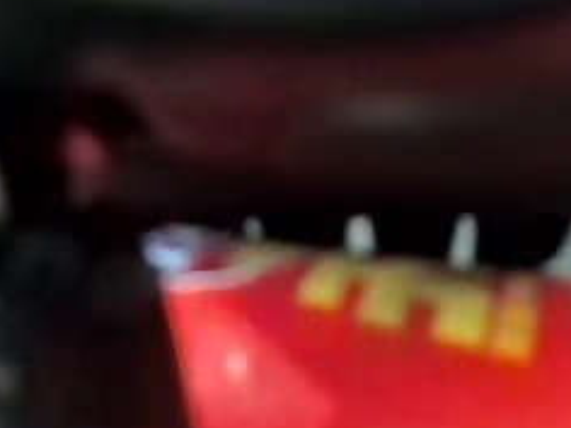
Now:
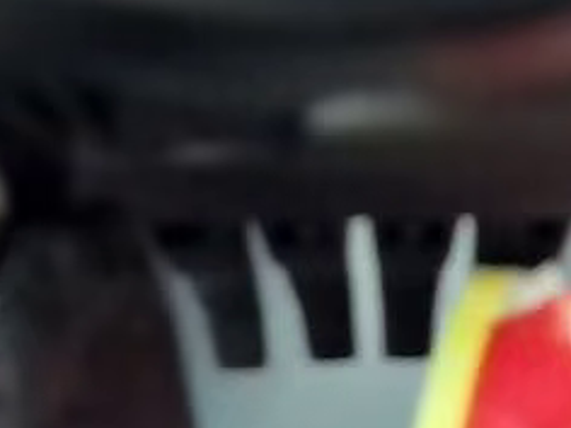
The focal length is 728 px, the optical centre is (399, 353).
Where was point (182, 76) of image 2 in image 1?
on the gripper
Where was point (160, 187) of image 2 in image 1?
on the gripper
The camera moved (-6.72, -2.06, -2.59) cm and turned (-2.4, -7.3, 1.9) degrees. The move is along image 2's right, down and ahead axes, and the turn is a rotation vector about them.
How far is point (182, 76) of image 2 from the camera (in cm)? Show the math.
Match in image 1: it moves with the camera, so can't triangulate
Depth by eye ≈ 4.9 cm
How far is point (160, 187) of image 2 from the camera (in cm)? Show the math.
Match in image 1: it moves with the camera, so can't triangulate
Depth by eye ≈ 6.4 cm
